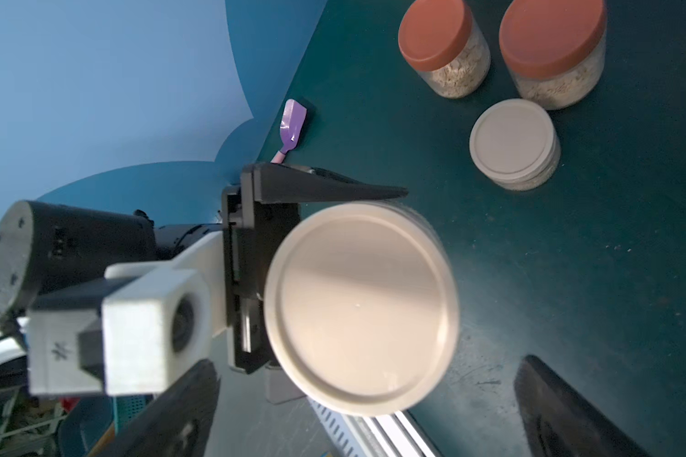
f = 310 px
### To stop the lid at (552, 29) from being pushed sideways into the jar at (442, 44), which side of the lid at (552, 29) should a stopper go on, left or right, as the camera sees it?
left

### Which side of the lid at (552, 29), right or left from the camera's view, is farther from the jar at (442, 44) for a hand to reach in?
right

